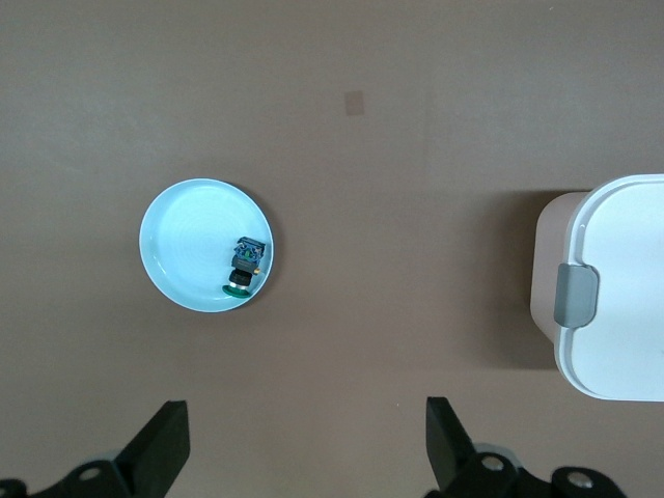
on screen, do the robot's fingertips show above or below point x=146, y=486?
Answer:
In the image, the robot's fingertips are above point x=146, y=486.
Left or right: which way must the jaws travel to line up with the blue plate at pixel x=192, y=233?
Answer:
I'd say left.
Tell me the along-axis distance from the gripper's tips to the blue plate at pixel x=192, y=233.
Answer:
Roughly 40.1 cm.
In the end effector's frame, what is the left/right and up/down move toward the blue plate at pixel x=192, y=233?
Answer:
It's 18.9 cm to the left and 5.5 cm up in the gripper's frame.
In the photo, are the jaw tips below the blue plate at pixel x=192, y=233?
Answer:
Yes.
